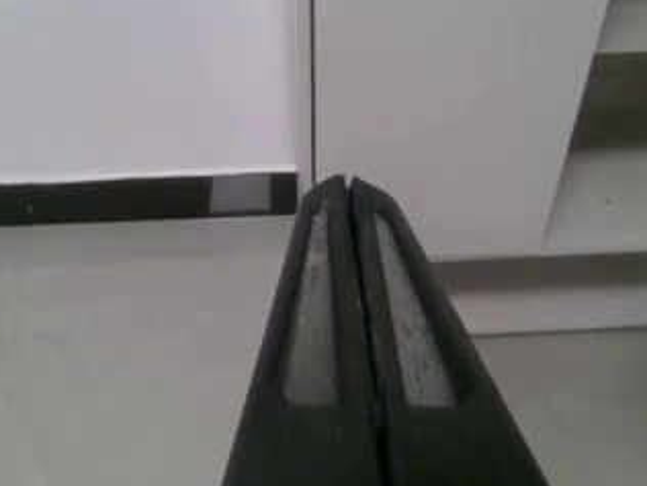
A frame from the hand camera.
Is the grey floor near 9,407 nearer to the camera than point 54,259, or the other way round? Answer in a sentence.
The nearer one is the grey floor near 9,407.
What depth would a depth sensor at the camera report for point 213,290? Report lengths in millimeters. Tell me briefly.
794 mm.
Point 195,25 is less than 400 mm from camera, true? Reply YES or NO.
NO
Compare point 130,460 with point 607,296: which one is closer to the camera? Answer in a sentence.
That's point 130,460.
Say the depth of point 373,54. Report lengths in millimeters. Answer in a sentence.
That's 512 mm.
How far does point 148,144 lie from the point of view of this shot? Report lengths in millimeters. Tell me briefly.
Depth: 818 mm.
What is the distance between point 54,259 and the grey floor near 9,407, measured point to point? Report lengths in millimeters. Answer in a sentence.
They're about 208 mm apart.
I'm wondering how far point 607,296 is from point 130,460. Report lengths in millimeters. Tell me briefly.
roughly 564 mm
